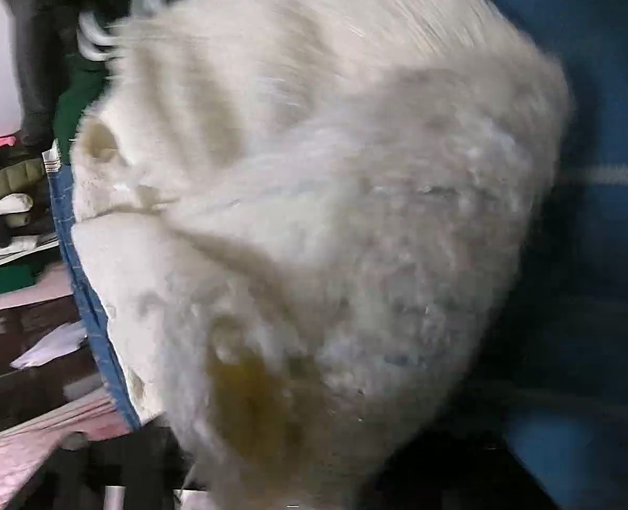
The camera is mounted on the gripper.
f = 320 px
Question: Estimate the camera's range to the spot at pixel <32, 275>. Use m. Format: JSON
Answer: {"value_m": 1.28}

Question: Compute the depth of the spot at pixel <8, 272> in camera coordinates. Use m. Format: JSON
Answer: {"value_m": 1.15}

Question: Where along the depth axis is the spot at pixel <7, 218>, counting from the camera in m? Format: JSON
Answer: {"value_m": 1.14}

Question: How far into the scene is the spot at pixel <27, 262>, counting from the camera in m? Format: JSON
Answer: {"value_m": 1.26}

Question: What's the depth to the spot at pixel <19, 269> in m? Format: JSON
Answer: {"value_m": 1.21}

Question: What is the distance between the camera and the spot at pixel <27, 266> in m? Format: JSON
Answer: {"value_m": 1.25}

